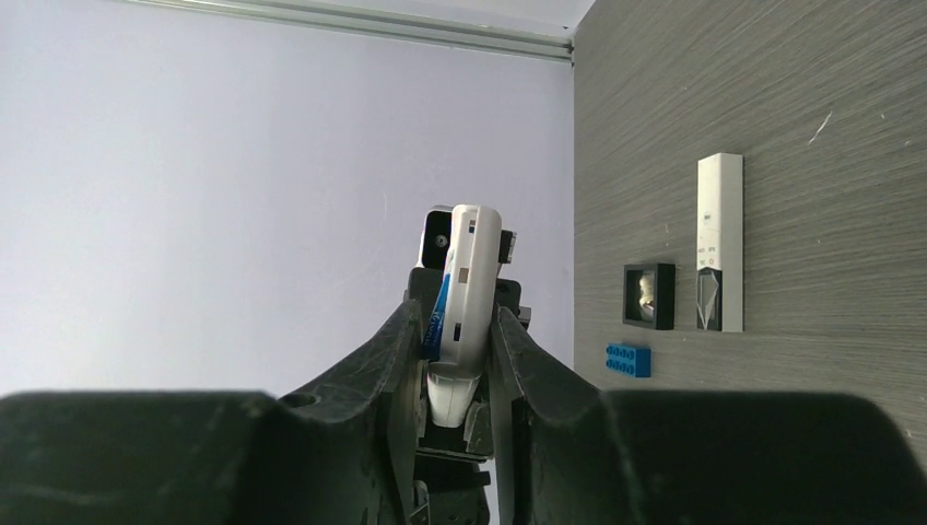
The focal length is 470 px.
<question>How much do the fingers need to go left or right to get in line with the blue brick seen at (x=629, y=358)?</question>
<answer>Right: 18.5 cm.</answer>
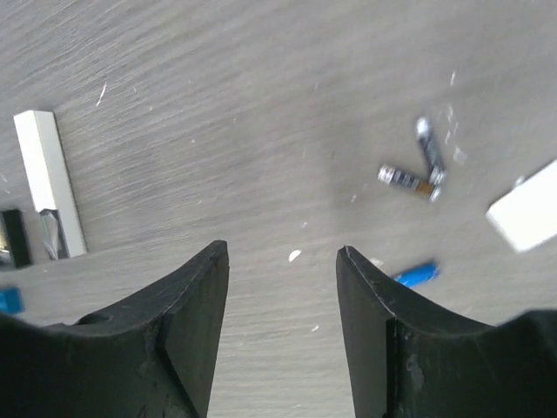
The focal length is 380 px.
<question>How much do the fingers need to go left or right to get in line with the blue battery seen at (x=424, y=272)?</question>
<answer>Right: 9.8 cm.</answer>
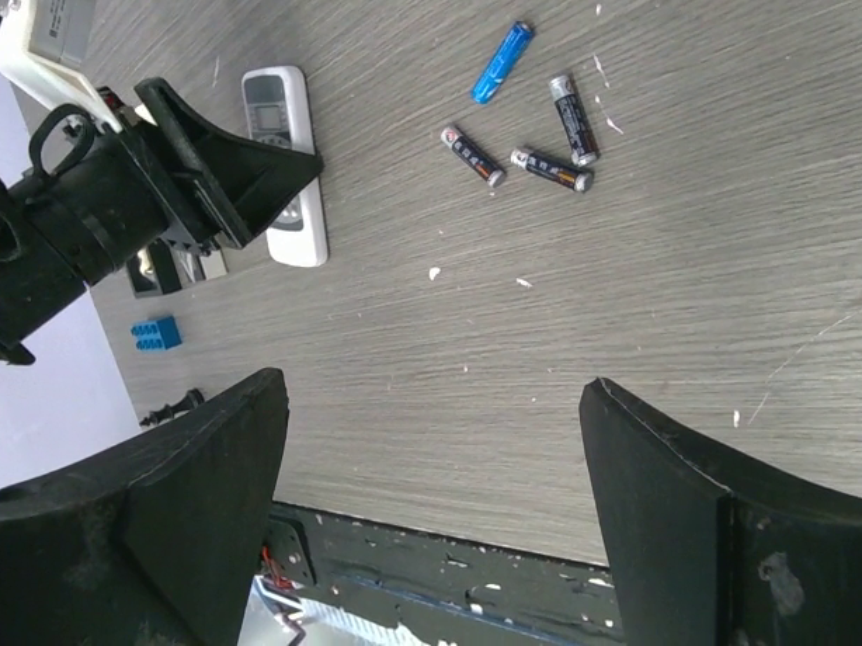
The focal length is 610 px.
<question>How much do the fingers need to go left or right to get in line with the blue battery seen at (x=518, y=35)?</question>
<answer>Right: 3.7 cm.</answer>
